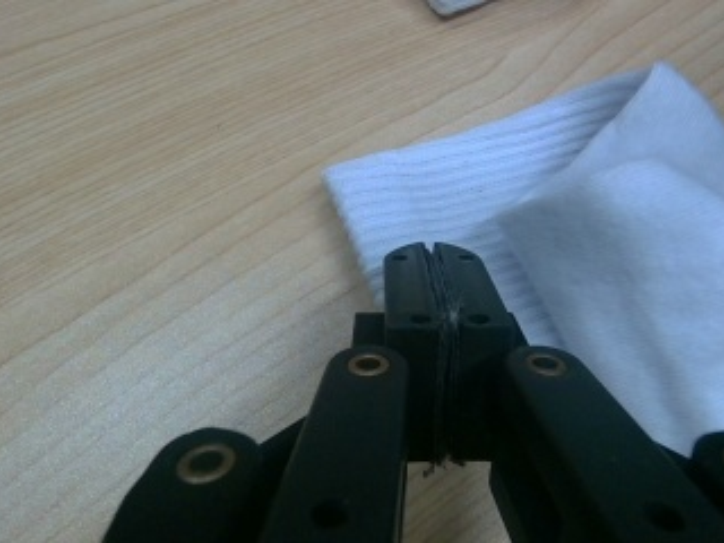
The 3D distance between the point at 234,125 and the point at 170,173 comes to 0.9 inches.
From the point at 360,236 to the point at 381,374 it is 1.8 inches.
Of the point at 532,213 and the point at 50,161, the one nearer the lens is the point at 532,213.
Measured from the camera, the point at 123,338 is 4.5 inches away.
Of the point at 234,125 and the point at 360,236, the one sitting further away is the point at 234,125.
